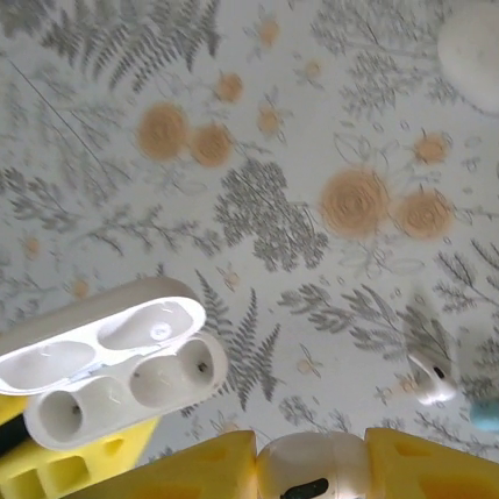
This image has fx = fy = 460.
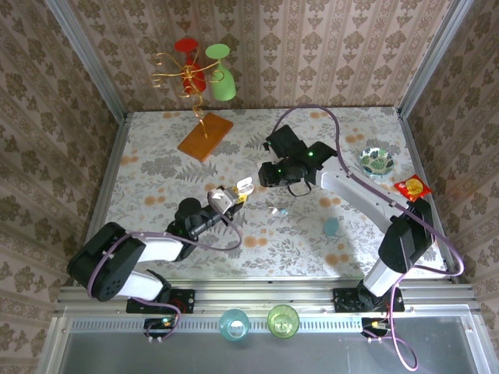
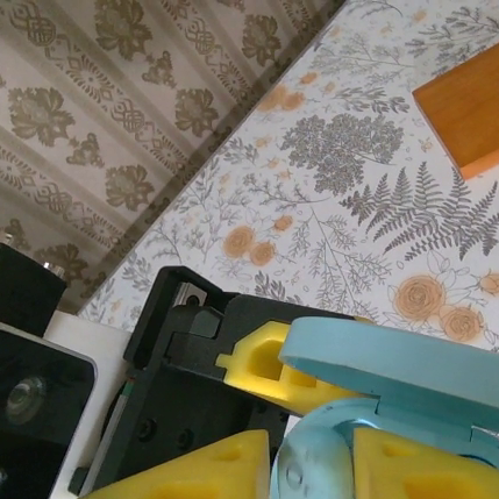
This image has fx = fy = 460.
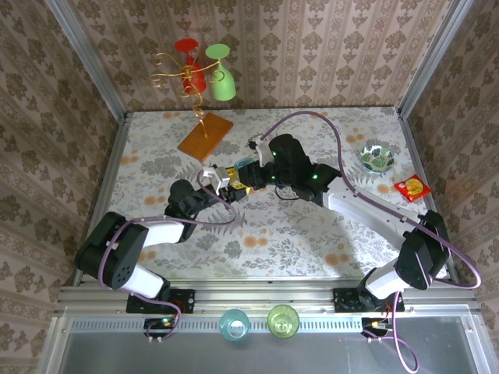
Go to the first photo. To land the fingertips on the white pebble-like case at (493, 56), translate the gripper 3.7 inches to the right, 3.0 inches up and 7.2 inches forward.
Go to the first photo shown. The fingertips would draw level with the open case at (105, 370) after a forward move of 1.5 inches.
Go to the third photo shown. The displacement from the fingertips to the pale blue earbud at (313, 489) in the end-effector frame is 0.0 inches to the right, 0.4 inches down and 0.0 inches back.
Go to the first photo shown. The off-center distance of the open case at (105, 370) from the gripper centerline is 2.3 inches to the left.
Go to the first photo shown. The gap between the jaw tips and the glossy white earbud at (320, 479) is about 0.4 inches.
